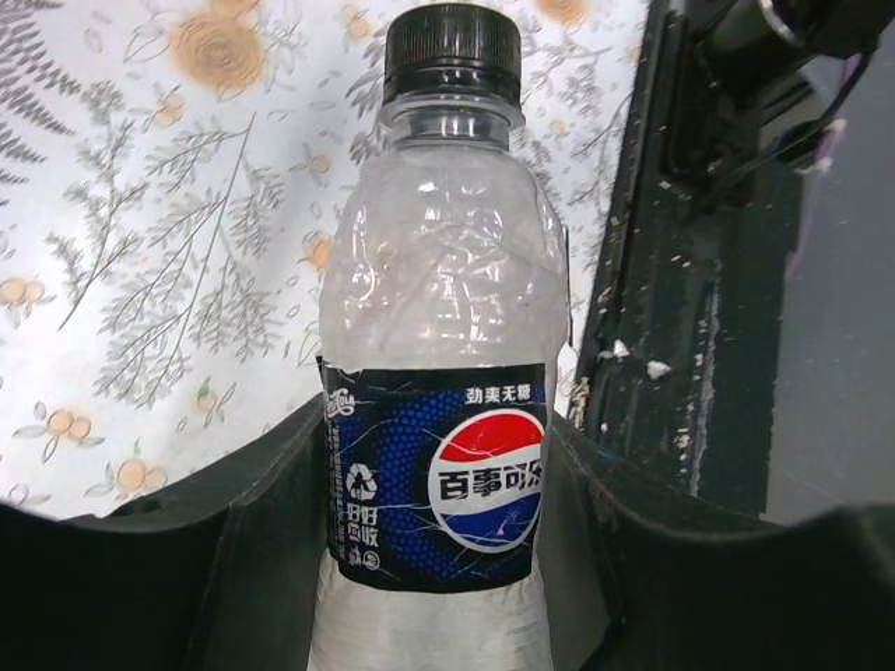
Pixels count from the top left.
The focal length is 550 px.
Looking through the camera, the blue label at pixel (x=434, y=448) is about 95 millimetres away.
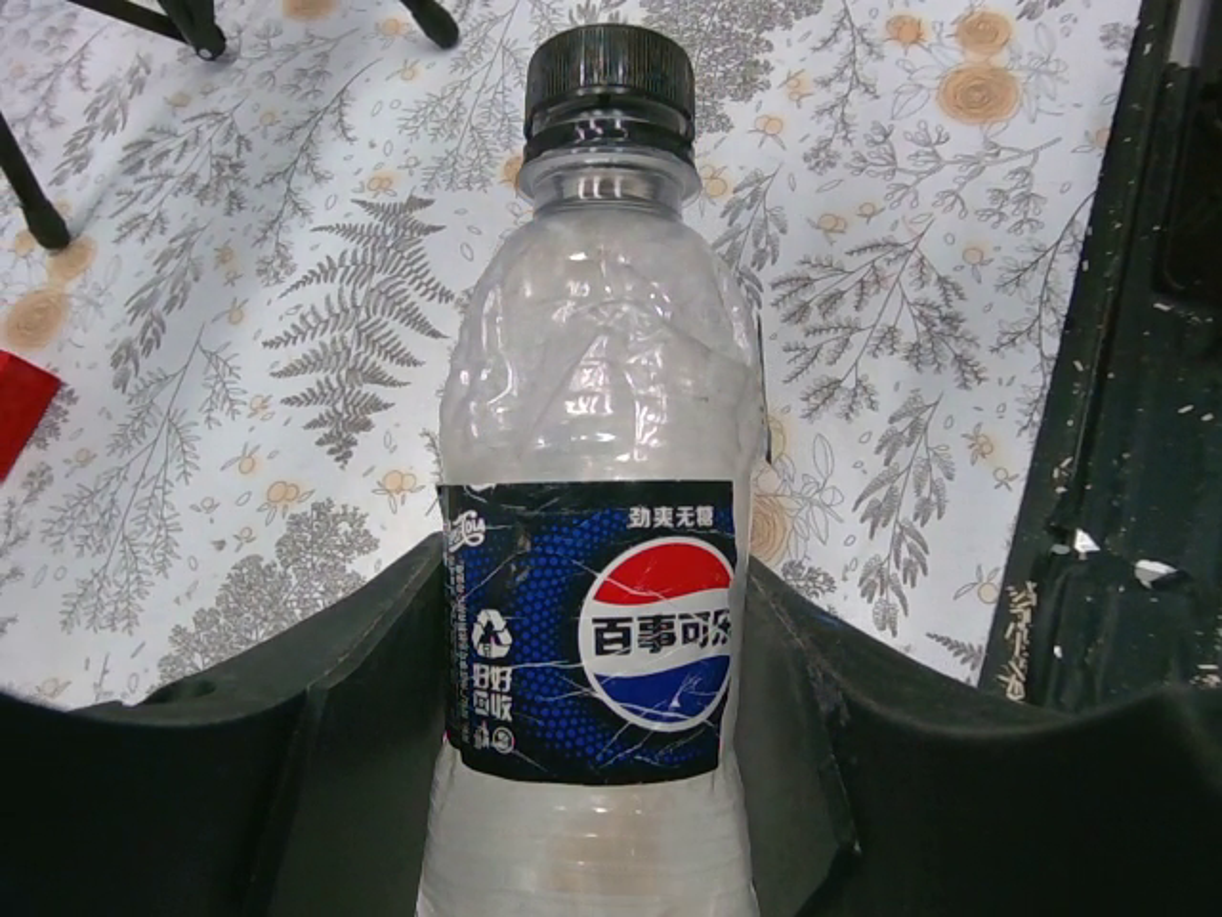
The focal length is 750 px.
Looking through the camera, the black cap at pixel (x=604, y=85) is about 116 millimetres away.
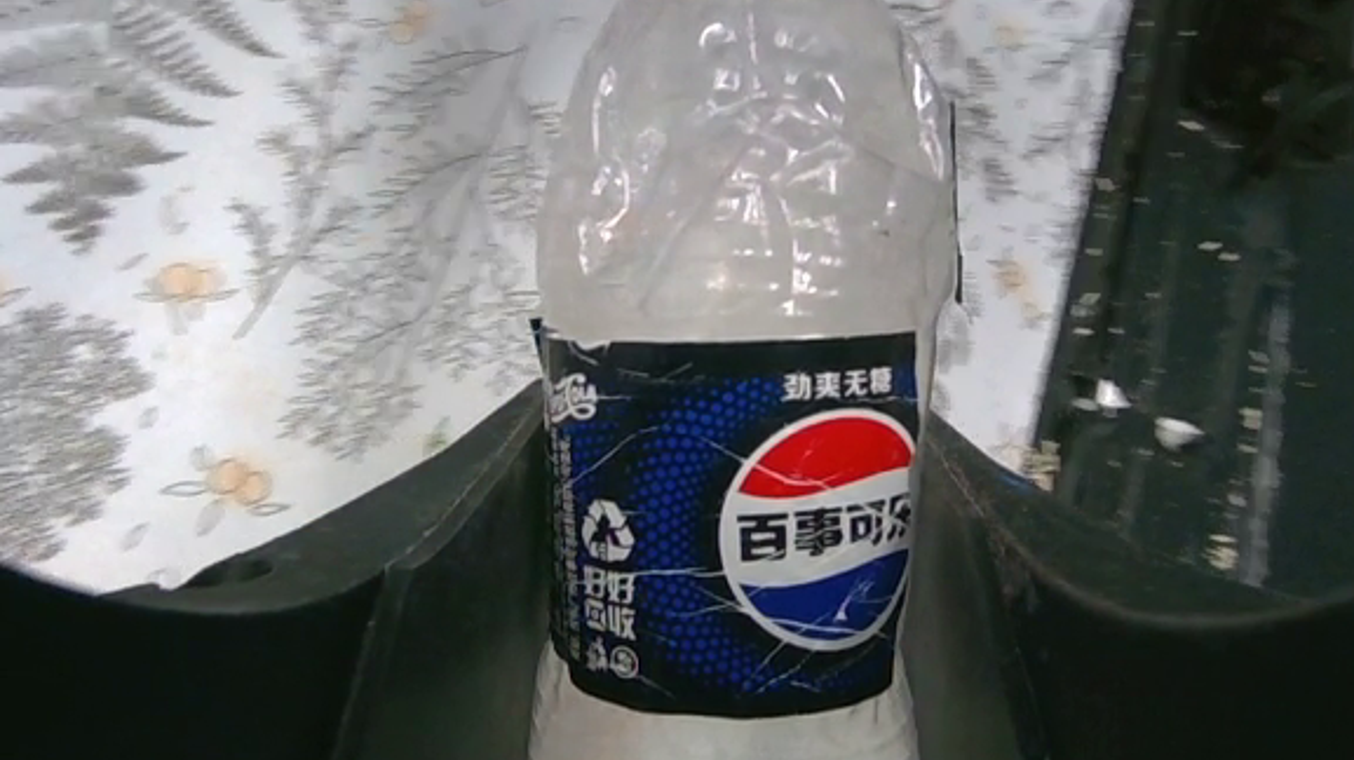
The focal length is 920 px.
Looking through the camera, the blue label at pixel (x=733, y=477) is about 96 millimetres away.
